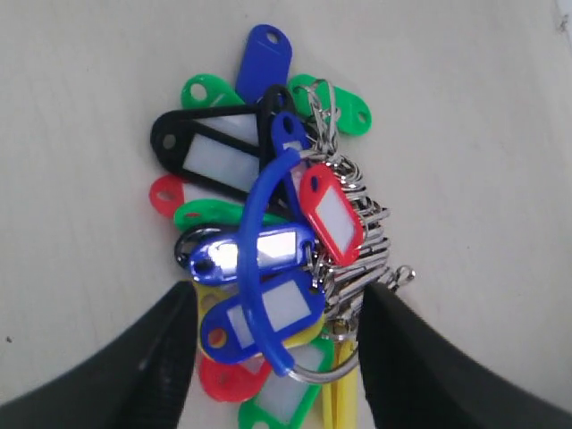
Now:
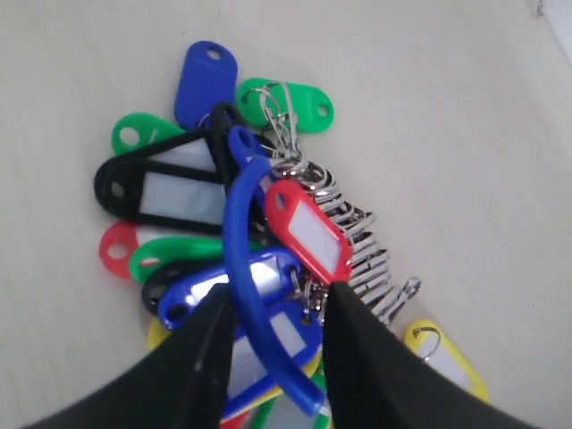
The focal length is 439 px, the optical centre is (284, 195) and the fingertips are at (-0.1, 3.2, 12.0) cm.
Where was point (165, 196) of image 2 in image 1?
[208, 158]
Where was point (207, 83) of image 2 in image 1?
[265, 65]
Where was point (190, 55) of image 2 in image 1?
[252, 37]
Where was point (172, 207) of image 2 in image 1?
[212, 169]
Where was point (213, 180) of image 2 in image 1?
[253, 154]
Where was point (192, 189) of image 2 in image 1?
[233, 158]
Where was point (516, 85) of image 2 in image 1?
[531, 96]
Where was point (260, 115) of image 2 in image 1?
[306, 107]
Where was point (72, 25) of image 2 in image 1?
out of view
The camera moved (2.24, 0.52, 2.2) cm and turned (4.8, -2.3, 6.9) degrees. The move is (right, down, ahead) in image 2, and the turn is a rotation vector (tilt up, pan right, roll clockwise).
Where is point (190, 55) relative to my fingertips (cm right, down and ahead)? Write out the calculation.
Match in image 1: (252, 37)
Lens distortion: small
Without the rotation = (252, 37) rotated by (-4.8, 2.3, -6.9) degrees = (254, 81)
Disparity in x = 254 − 190 = 64 px
Pixels from centre = 254 − 284 = -30 px
Depth = (focal length × move right − pixels from centre × move ahead) ÷ disparity = (439 × 2.24 − (-30) × 2.2) ÷ 64 = (983.36 − (-66)) ÷ 64 = 1049.36 ÷ 64 = 16.4 cm
Right of the camera = (x − centre x) × depth ÷ focal length = (190 − 284) × 16.4 ÷ 439 = -3.5 cm
Down from the camera = (y − centre y) × depth ÷ focal length = (55 − 195) × 16.4 ÷ 439 = -5.2 cm
From the fingertips = (right, down, depth) − fingertips = (-3.5, -5.2, 16.4) − (-0.1, 3.2, 12.0) = (-3.4, -8.4, 4.4) cm
Between the fingers? no
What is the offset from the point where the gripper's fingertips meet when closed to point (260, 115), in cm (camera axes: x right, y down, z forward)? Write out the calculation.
Match in image 1: (306, 107)
Lens distortion: small
Without the rotation = (306, 107) rotated by (-4.8, 2.3, -6.9) degrees = (315, 141)
Disparity in x = 315 − 260 = 55 px
Pixels from centre = 315 − 284 = 31 px
Depth = (focal length × move right − pixels from centre × move ahead) ÷ disparity = (439 × 2.24 − 31 × 2.2) ÷ 55 = (983.36 − 68.2) ÷ 55 = 915.16 ÷ 55 = 16.6 cm
Right of the camera = (x − centre x) × depth ÷ focal length = (260 − 284) × 16.6 ÷ 439 = -0.9 cm
Down from the camera = (y − centre y) × depth ÷ focal length = (115 − 195) × 16.6 ÷ 439 = -3.0 cm
From the fingertips = (right, down, depth) − fingertips = (-0.9, -3.0, 16.6) − (-0.1, 3.2, 12.0) = (-0.8, -6.2, 4.6) cm
Between the fingers? no
